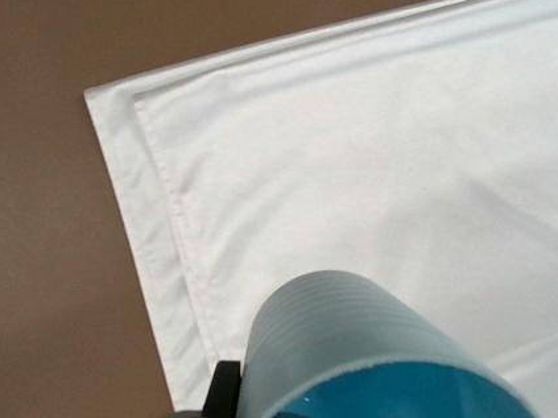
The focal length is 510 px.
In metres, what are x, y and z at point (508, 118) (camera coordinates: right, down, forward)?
(0.228, -0.091, 0.508)

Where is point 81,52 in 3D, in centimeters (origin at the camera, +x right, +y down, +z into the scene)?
(-18.3, -14.5, 47.1)

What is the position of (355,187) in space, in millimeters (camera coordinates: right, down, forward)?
(74, -20, 496)

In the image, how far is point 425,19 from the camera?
49.6 cm

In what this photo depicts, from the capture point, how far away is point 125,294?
1.582 ft

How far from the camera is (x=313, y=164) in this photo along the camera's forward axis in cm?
49.2

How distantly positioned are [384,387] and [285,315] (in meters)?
0.059

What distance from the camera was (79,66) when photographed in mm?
472

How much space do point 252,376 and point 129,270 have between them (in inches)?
14.68

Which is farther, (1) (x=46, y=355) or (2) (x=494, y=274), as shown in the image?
(2) (x=494, y=274)

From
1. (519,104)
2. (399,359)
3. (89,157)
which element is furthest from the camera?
(519,104)

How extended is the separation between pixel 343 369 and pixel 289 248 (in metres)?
0.387

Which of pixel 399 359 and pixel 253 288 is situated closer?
pixel 399 359

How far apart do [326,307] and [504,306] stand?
1.428 ft

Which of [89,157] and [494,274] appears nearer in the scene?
[89,157]

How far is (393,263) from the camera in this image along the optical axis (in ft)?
1.649

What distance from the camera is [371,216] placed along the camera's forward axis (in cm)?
49.9

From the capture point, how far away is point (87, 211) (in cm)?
47.6

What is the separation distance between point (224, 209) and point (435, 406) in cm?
33.9

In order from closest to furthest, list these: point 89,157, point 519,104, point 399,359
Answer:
point 399,359 < point 89,157 < point 519,104

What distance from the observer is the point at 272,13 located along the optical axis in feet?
1.591

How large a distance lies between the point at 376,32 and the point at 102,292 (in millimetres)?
360

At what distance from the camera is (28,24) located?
1.532 feet
